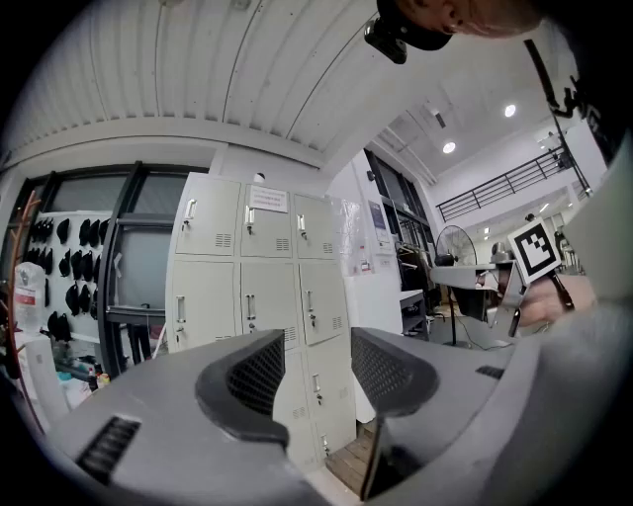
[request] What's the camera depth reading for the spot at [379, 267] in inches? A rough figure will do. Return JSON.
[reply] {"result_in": 75}
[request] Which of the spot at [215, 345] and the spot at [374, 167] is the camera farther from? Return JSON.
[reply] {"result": "spot at [374, 167]"}
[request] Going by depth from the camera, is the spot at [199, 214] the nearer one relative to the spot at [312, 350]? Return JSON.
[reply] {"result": true}
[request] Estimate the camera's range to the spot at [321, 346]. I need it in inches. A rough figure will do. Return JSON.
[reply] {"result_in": 28}
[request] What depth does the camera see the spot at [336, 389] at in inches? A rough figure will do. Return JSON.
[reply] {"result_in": 26}
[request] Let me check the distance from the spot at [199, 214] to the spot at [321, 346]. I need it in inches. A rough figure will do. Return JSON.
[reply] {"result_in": 36}
